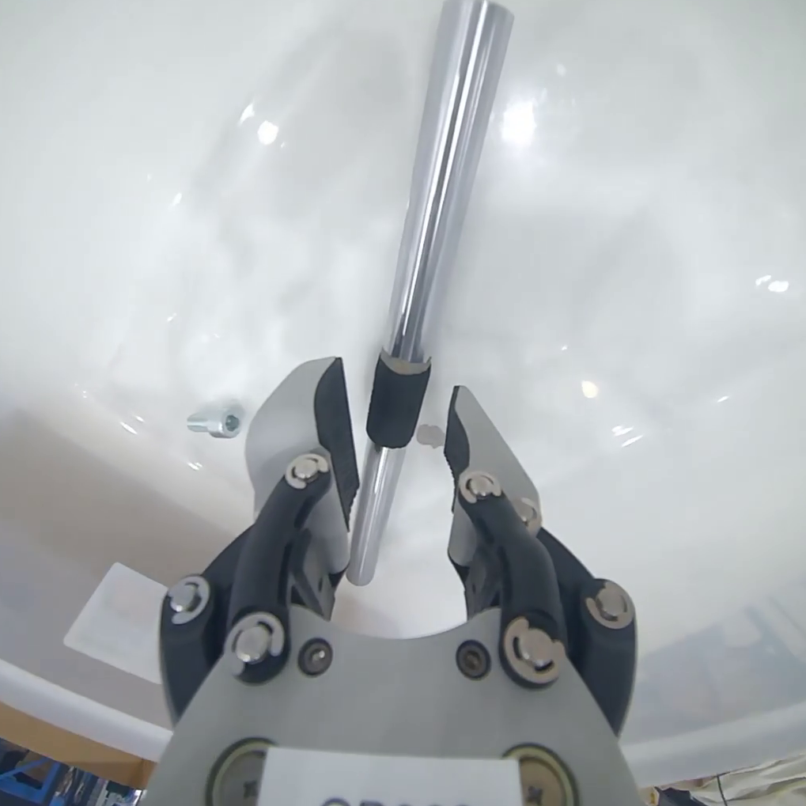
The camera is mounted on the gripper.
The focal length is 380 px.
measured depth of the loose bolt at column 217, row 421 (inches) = 6.4
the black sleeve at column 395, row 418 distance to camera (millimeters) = 137
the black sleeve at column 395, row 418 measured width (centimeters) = 1.8
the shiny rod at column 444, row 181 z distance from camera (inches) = 4.1
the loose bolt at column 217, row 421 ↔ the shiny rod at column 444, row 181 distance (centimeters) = 12.6
